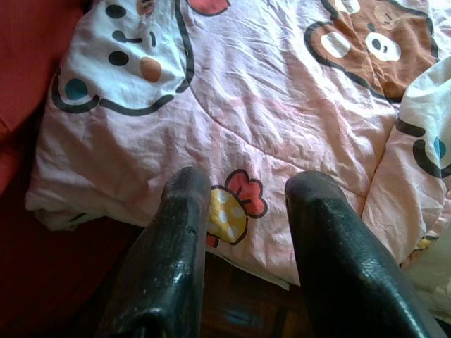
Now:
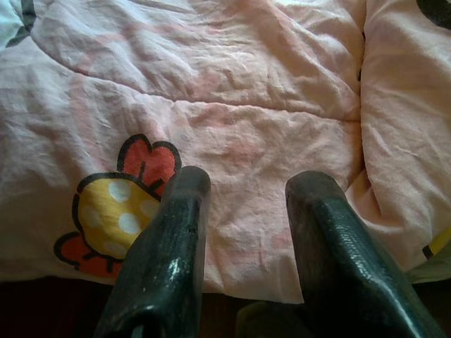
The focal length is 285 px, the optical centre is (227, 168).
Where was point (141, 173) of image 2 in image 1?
[238, 192]
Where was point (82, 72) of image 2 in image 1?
[218, 122]
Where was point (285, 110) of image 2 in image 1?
hidden
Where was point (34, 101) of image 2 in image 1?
[191, 135]
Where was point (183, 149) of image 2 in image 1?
[265, 186]
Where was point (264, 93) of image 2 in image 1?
[318, 167]
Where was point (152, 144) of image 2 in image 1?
[250, 178]
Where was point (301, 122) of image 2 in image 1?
hidden
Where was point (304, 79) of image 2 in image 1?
[343, 166]
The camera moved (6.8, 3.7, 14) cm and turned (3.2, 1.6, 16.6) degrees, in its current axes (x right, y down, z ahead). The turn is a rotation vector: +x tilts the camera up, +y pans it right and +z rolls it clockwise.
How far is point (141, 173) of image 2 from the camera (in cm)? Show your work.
Same point in image 1: (238, 192)
Lens distortion: small
Corrected for the turn = (238, 192) rotated by (-3.2, -1.6, -16.6) degrees = (239, 205)
Disparity in x = 239 - 141 = 98 px
Pixels from centre = 239 - 227 = 12 px
Depth = (focal length · move right - pixels from centre · move ahead) / disparity = (285 · 6.8 - 12 · 14) / 98 = (1938 - 168) / 98 = 1770 / 98 = 18.1 cm
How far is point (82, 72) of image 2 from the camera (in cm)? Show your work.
Same point in image 1: (218, 122)
Lens distortion: small
Corrected for the turn = (218, 122) rotated by (-3.2, -1.6, -16.6) degrees = (200, 144)
Disparity in x = 200 - 82 = 118 px
Pixels from centre = 200 - 227 = -27 px
Depth = (focal length · move right - pixels from centre · move ahead) / disparity = (285 · 6.8 - (-27) · 14) / 118 = (1938 - (-378)) / 118 = 2316 / 118 = 19.6 cm
